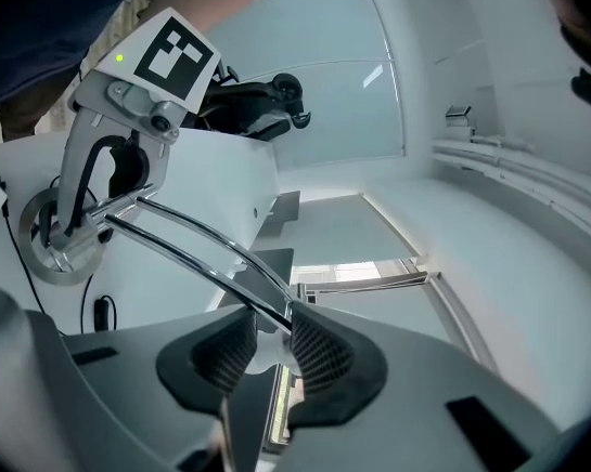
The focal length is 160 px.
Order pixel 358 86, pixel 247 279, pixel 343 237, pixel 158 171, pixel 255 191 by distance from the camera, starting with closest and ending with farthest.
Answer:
pixel 158 171 → pixel 247 279 → pixel 255 191 → pixel 343 237 → pixel 358 86

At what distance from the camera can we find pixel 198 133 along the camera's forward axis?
465 millimetres

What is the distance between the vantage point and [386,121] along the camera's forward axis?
1535 millimetres

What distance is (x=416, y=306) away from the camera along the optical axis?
25.85 inches

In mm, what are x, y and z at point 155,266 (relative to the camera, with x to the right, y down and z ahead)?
(-341, 83, 319)

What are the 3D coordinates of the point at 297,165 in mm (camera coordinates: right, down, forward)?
(36, -858, 1871)

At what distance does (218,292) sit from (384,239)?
1.048 m

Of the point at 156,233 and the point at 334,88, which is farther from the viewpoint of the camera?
the point at 334,88

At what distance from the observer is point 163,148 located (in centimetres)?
11.8

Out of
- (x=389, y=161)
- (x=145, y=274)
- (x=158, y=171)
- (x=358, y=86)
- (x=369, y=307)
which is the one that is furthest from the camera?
(x=389, y=161)

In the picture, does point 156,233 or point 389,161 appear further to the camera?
point 389,161

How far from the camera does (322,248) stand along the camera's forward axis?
42.76 inches

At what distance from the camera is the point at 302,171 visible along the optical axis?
6.250 feet

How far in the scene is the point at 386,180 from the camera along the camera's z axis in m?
1.857

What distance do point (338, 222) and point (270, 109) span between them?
1.134m

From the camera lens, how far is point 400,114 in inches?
57.64

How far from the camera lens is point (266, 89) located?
0.603 metres

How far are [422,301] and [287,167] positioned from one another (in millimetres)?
1818

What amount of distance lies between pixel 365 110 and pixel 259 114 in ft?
4.054

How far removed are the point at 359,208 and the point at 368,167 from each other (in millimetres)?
643

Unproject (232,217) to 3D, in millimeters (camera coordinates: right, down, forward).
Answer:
(-291, -87, 718)

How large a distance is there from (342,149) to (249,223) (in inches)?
58.89

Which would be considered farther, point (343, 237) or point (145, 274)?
point (343, 237)
